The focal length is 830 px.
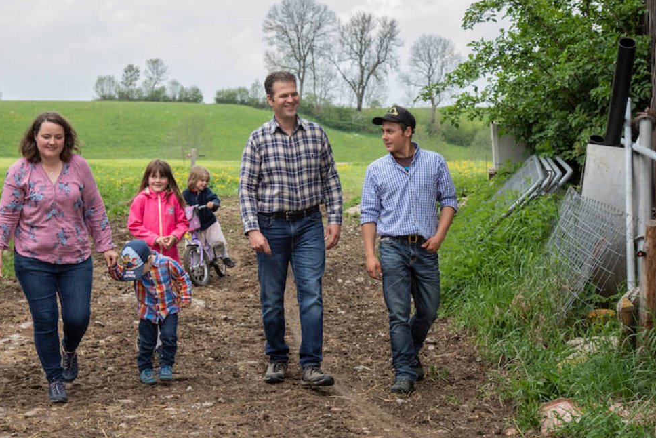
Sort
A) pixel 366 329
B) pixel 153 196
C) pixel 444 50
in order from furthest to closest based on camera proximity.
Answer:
pixel 444 50
pixel 366 329
pixel 153 196

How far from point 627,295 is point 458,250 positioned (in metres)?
3.08

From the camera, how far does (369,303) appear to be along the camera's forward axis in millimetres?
9450

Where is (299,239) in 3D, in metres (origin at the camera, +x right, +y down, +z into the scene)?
(-0.21, 0.15, 6.09)

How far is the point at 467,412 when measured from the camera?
560cm

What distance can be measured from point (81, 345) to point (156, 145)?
5539cm

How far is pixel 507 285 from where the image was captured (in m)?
7.45

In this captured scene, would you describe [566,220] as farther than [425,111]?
No

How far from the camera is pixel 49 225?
5.61 meters

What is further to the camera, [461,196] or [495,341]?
[461,196]

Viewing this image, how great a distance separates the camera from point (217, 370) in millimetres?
6672

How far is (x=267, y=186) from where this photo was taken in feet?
19.8

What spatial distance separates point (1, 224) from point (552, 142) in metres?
7.39

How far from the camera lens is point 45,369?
5.77m

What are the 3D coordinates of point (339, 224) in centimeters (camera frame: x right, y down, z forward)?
(9, 4, 622)

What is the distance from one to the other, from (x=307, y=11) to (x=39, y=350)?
69296 millimetres

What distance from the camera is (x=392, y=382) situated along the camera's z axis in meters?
6.30

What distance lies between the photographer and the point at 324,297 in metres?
9.78

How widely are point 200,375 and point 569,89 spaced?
6.20m

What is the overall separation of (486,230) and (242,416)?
4.48m

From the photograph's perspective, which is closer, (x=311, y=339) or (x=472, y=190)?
(x=311, y=339)

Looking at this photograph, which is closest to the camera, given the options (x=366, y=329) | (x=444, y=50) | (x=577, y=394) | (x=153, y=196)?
(x=577, y=394)

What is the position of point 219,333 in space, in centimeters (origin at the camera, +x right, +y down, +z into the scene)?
(-105, 110, 801)
